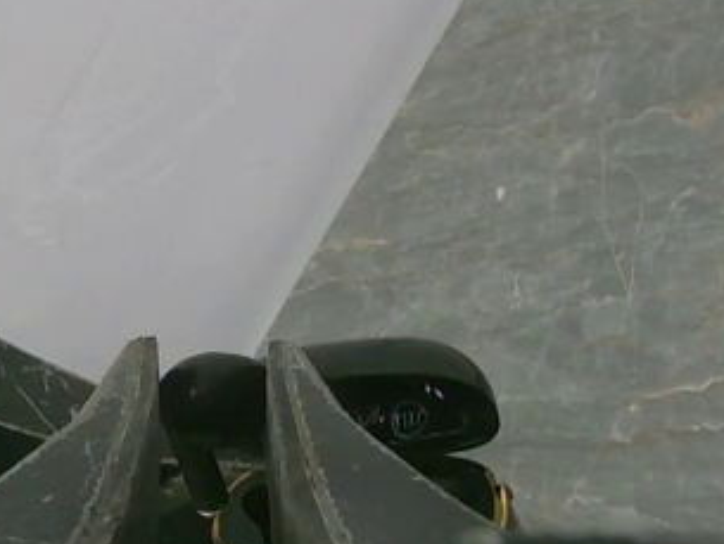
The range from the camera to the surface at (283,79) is 77.1 centimetres.
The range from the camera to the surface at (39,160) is 64.6 centimetres.
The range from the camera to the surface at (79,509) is 8.1 centimetres.
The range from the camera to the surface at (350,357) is 16.1 centimetres.
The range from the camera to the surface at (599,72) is 62.7 centimetres.
